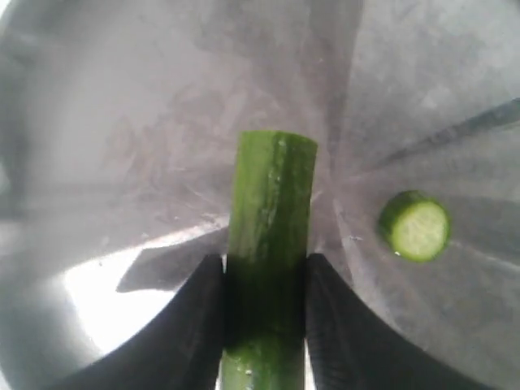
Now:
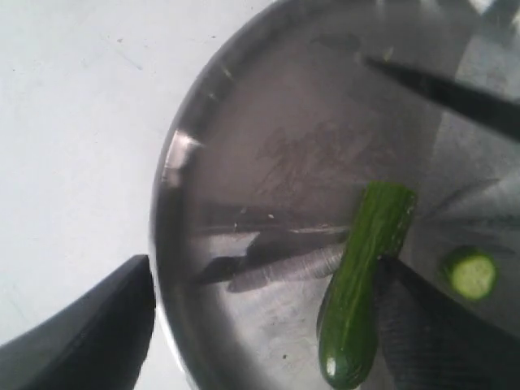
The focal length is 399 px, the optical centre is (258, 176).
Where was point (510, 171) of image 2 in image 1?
[432, 81]
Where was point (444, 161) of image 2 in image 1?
[345, 95]
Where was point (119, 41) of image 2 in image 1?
out of view
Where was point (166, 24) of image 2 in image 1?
out of view
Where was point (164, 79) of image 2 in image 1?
out of view
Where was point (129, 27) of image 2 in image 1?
out of view
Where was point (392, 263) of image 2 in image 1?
on the gripper
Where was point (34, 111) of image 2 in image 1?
out of view
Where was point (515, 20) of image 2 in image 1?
out of view
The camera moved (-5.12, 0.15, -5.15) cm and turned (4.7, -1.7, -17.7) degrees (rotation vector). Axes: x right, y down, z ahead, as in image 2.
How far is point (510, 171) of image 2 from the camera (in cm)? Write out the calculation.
Same point in image 1: (432, 81)
Lens distortion: small
Without the rotation = (432, 81) rotated by (-4.7, 1.7, 17.7) degrees = (460, 172)
Shift in x = 460 - 510 = -50 px
Pixels from centre = 460 - 258 = 202 px
Depth = (focal length × move right - pixels from centre × move ahead) / shift = (399 × (-5.12) - 202 × (-5.15)) / (-50) = (-2042.88 - (-1040.3)) / (-50) = -1002.58 / (-50) = 20.1 cm
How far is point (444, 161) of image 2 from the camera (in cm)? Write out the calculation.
Same point in image 1: (345, 95)
Lens distortion: small
Without the rotation = (345, 95) rotated by (-4.7, 1.7, 17.7) degrees = (372, 159)
Shift in x = 372 - 444 = -72 px
Pixels from centre = 372 - 258 = 114 px
Depth = (focal length × move right - pixels from centre × move ahead) / shift = (399 × (-5.12) - 114 × (-5.15)) / (-72) = (-2042.88 - (-587.1)) / (-72) = -1455.78 / (-72) = 20.2 cm
